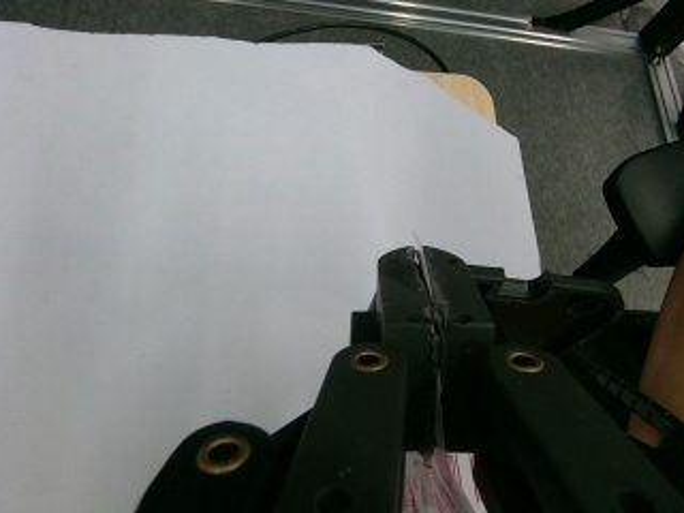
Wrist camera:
Query: Point (110, 328) closer than 100 mm to the lens?
Result: no
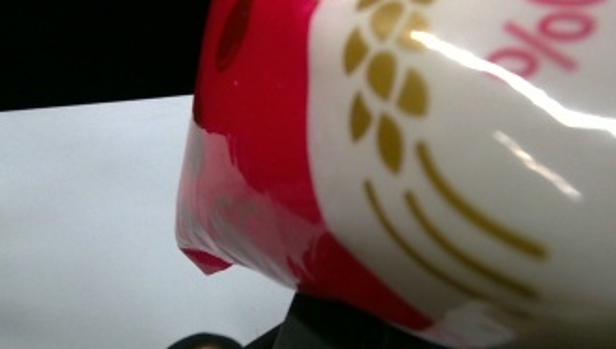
Query: Point (96, 329) closer than 100 mm to the lens?
Result: no
